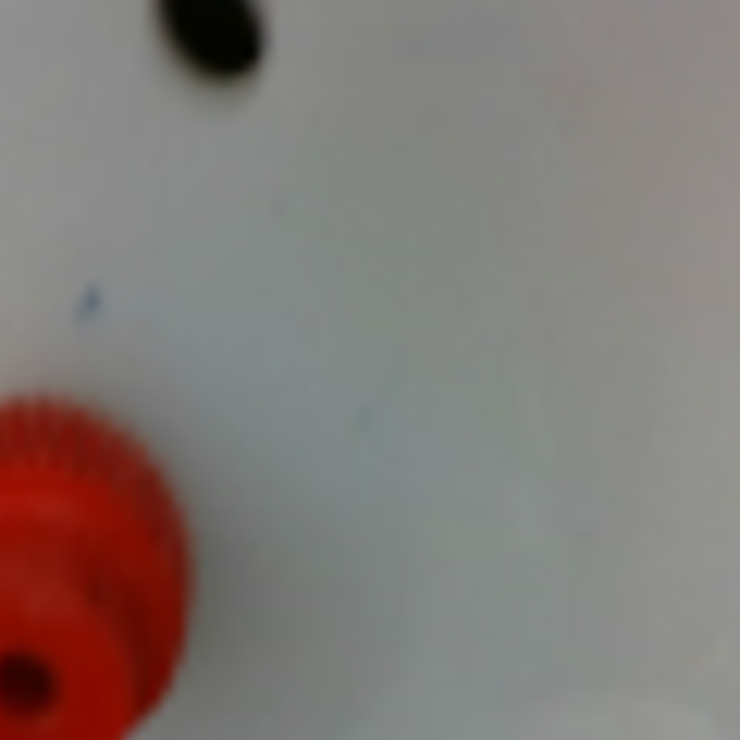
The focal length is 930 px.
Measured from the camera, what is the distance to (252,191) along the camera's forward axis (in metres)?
0.27

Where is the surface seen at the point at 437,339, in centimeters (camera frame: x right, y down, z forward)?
(2.1, -0.9, 28.0)

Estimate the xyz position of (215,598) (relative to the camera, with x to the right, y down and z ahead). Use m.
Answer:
(-0.052, 0.078, 0.307)

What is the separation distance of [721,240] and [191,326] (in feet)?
0.54

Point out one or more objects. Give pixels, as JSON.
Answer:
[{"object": "red gear", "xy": [43, 585]}]

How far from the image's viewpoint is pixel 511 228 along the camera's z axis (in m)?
0.27

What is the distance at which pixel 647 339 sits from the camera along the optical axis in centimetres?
27.8

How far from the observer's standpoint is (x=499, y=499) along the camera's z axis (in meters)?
0.29

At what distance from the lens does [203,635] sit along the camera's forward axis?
309 millimetres

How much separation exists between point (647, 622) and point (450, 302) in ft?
0.43

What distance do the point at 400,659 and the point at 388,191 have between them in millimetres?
159

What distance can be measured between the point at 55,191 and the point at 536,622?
212 millimetres

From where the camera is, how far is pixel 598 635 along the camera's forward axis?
30.7cm

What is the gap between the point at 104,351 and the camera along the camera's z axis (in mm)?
285

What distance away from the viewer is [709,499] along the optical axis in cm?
29.1
